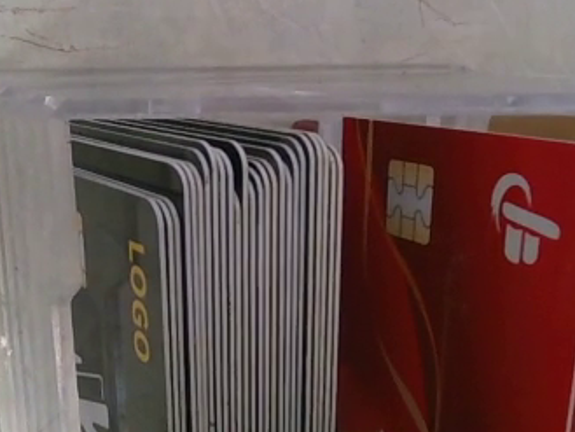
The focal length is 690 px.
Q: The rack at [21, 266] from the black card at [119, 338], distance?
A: About 5.0 cm.
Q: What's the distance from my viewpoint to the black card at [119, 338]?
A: Estimated at 8.8 cm.
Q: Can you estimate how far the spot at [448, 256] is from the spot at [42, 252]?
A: Close to 7.7 cm.
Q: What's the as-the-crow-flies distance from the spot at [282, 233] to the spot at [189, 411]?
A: That's roughly 2.4 cm.
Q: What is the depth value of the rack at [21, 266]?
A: Somewhere near 12.8 cm.
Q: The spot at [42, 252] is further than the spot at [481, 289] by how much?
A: The gap is 4.0 cm.
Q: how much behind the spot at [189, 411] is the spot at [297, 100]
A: 5.6 cm, approximately.
